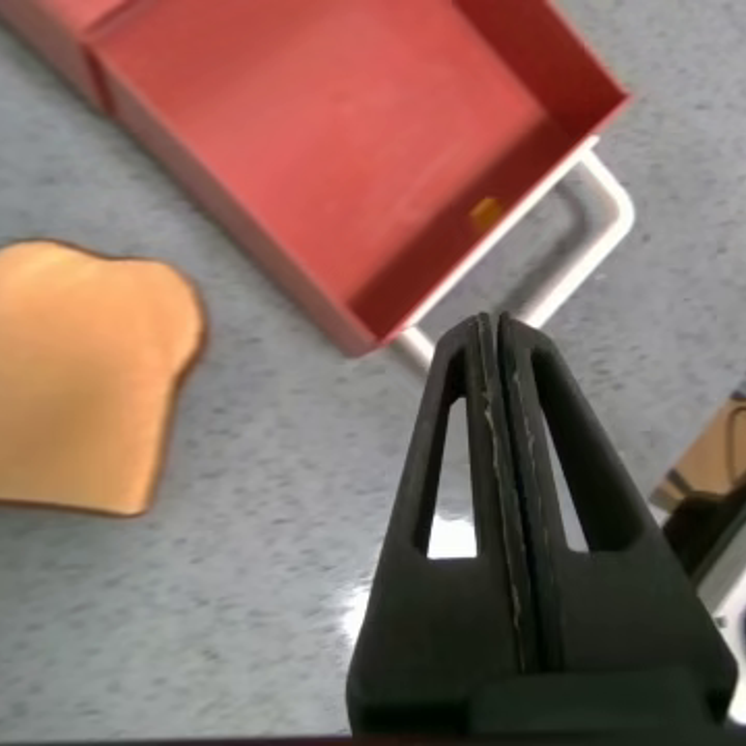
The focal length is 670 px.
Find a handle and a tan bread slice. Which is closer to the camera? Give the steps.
Handle: pixel (587, 208), depth ≈ 40.2 cm
Tan bread slice: pixel (69, 405), depth ≈ 28.7 cm
Depths: 28.7 < 40.2
Closer to the camera: tan bread slice
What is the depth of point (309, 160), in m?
0.354
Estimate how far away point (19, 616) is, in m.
0.290
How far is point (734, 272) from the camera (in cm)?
42.9
